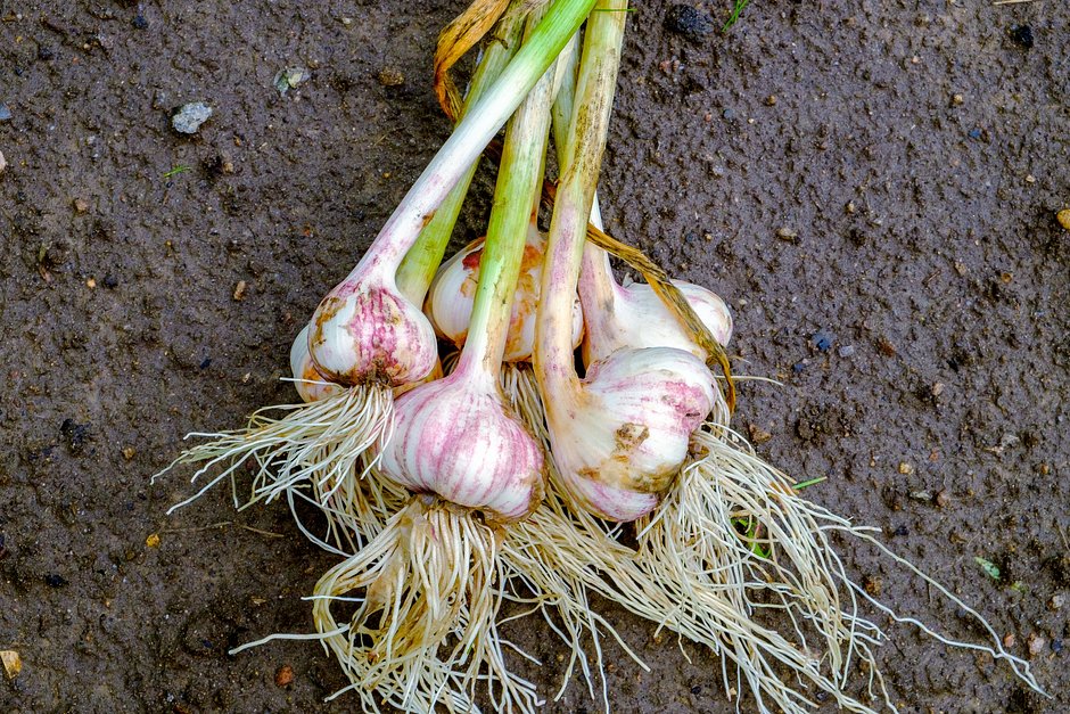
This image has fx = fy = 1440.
How far is the purple-streaked garlic bulb @ (464,448) from me, looking through this camera?
0.422 m
Depth estimate for pixel (824,11), please.
0.542 m
Which of pixel (347,397) and pixel (169,81) is at the greater distance from the camera?
pixel (169,81)
From the camera, how far is pixel (569,202)?
0.460 m
